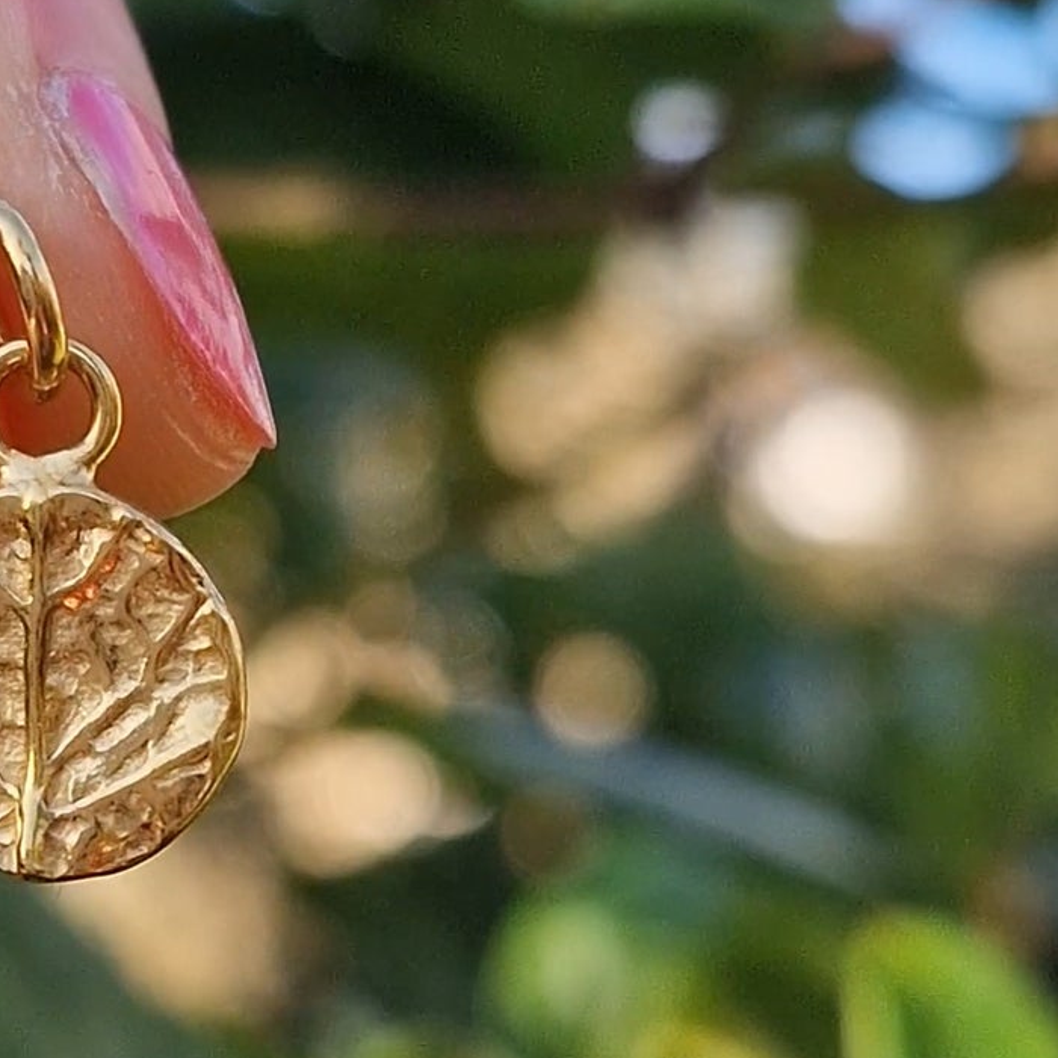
farther item, the bail loop at (x=24, y=290) vs the point at (x=906, y=962): The point at (x=906, y=962).
measured distance the bail loop at (x=24, y=290) to the gold pendant at (x=47, y=634): 0.3 inches.
the point at (x=189, y=352) to the point at (x=157, y=634) dist: 0.3 inches.
the point at (x=906, y=962) / the point at (x=108, y=694) distance: 1.6 inches.
distance from camera to the gold pendant at (x=47, y=634): 2.9 inches.
the point at (x=157, y=634) camera range: 2.9 inches.
camera-to-point at (x=108, y=694) distance: 2.9 inches.
